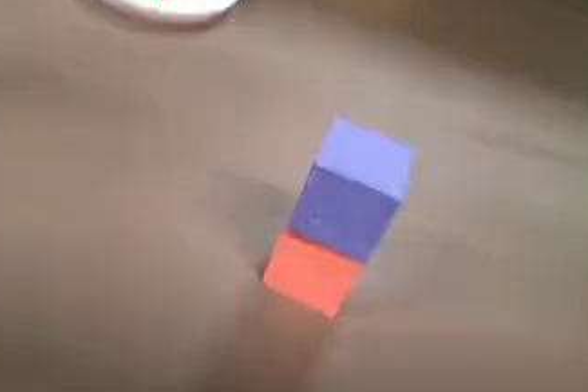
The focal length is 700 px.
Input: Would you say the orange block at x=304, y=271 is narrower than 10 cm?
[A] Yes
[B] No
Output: A
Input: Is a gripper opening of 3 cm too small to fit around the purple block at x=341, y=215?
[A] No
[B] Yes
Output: B
